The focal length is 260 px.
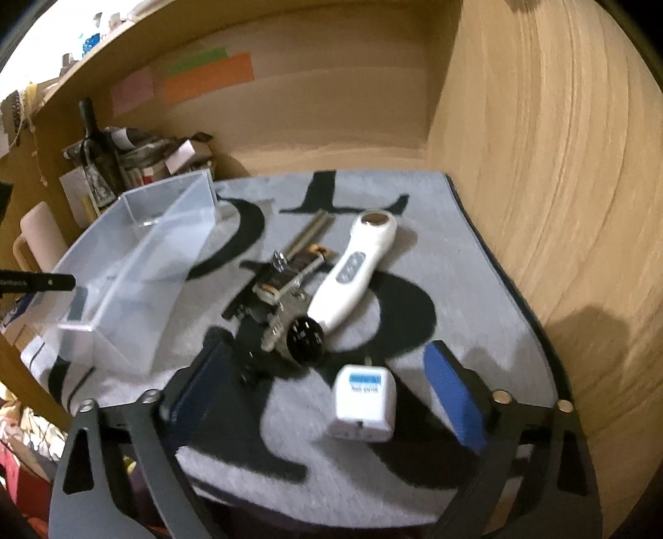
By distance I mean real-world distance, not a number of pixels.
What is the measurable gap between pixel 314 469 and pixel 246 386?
0.236 feet

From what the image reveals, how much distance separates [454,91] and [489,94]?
0.10 m

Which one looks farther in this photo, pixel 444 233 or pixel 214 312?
pixel 444 233

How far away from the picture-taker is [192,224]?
0.27 m

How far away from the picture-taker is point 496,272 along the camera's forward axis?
0.20 meters

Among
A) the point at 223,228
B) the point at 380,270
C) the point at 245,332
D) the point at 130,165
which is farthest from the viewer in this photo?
the point at 130,165

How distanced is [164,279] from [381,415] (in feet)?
0.71

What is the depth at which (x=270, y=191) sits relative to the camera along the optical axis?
39.1 centimetres

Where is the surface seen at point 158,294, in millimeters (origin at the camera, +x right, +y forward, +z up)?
(-151, 197, -17)

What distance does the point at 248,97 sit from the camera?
15.25 inches

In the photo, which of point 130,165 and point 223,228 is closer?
point 223,228

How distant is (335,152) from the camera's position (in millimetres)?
455

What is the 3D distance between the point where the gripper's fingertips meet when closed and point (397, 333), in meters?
0.07

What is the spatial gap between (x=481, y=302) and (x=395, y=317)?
77 millimetres

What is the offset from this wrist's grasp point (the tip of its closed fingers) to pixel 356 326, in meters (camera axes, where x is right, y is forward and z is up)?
(0.022, 0.058, -0.002)

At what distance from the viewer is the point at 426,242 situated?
258 mm

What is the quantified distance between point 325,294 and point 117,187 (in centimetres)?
45.4

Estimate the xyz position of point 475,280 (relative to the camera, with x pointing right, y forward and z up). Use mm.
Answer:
(136, 204, -4)

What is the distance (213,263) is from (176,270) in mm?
44

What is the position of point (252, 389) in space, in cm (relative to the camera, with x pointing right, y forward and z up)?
(-4.8, 15.3, -7.5)

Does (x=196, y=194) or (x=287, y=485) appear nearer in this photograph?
(x=287, y=485)

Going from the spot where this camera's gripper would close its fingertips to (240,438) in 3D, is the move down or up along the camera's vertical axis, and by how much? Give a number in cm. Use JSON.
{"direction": "down", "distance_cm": 6.1}

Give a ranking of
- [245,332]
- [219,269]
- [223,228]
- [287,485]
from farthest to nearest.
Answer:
1. [223,228]
2. [219,269]
3. [245,332]
4. [287,485]

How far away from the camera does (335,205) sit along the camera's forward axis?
339mm

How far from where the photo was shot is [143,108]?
0.38 meters

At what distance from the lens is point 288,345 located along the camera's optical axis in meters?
0.15

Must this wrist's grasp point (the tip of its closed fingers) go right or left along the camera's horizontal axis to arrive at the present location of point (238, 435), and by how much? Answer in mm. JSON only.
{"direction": "left", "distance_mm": 53}
